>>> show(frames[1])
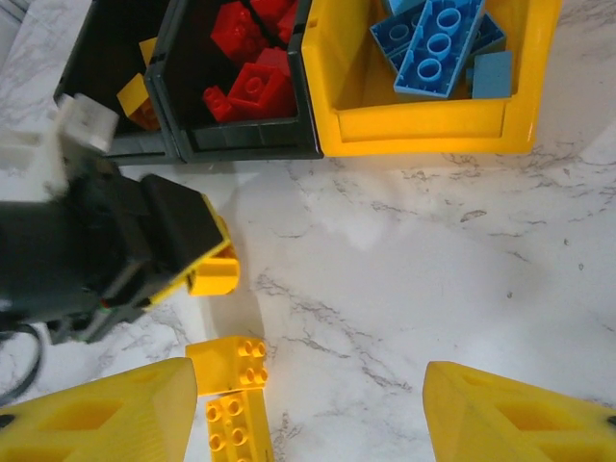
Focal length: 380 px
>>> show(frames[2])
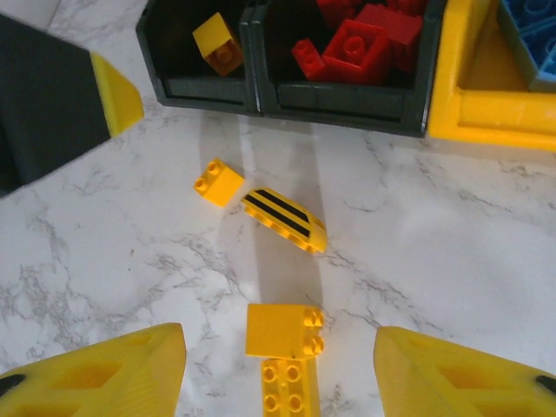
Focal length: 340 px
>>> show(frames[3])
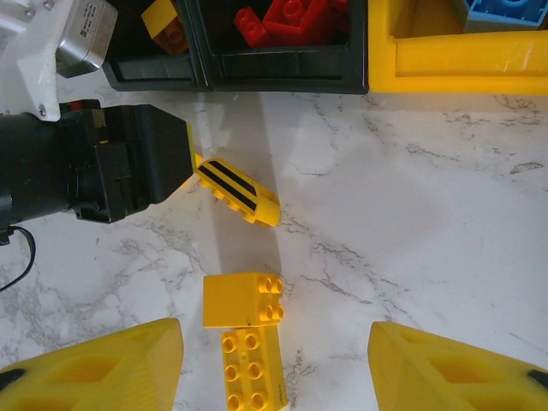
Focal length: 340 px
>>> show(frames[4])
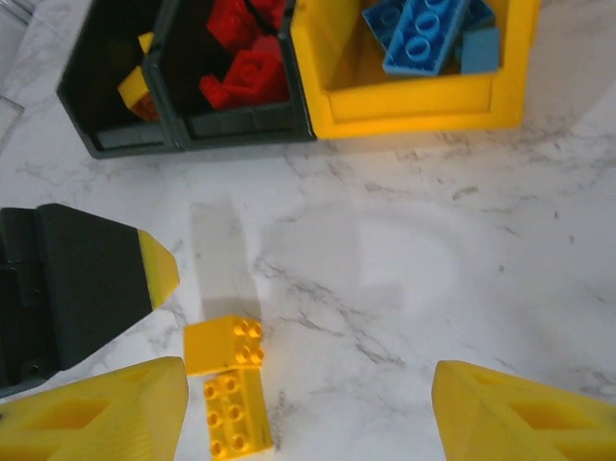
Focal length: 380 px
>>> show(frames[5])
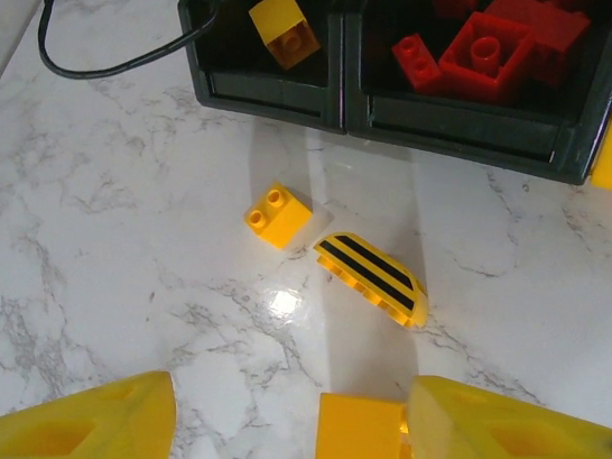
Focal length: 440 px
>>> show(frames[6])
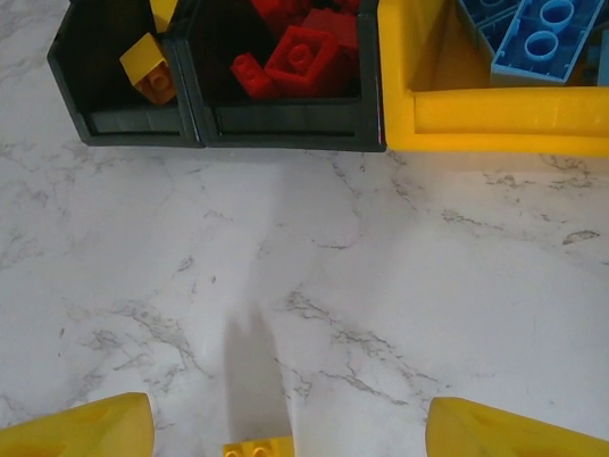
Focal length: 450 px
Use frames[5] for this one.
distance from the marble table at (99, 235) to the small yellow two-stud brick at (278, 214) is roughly 18.3 cm
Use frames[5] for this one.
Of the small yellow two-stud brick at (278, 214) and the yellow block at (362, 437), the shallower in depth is the yellow block.
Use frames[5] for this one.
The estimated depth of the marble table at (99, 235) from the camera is 35.4 cm.
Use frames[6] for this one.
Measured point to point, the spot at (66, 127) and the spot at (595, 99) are 41.0 cm apart.
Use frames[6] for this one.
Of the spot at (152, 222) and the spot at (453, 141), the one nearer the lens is the spot at (453, 141).
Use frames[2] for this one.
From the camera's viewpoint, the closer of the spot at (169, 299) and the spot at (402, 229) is the spot at (402, 229).
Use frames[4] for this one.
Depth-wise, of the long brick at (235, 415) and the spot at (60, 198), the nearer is the long brick at (235, 415).
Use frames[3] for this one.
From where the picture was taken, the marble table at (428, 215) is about 19.6 cm away.
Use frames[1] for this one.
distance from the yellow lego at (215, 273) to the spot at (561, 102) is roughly 23.3 cm
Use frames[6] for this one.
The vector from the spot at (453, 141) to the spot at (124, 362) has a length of 24.2 cm.
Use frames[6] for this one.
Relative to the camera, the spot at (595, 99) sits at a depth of 18.5 cm.
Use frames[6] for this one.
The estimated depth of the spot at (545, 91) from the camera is 19.1 cm.
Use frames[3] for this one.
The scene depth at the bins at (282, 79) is 22.2 cm.
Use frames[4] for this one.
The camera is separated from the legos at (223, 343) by 22.9 cm.
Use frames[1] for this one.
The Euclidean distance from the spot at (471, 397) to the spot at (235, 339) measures 18.0 cm.
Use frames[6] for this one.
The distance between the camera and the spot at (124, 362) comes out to 28.9 cm.
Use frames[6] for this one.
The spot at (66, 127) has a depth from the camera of 41.1 cm.
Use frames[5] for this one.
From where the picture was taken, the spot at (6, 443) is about 6.1 cm away.
